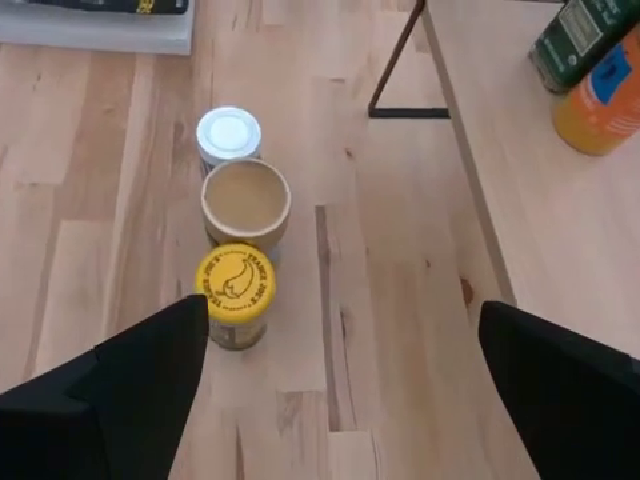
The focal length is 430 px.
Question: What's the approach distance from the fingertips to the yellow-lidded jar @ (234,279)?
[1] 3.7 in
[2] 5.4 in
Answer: [2]

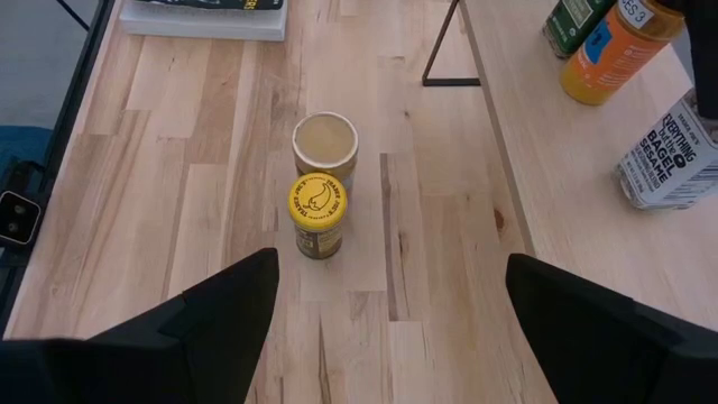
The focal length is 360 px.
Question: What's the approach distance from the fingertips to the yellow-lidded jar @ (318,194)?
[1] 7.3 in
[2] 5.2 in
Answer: [1]

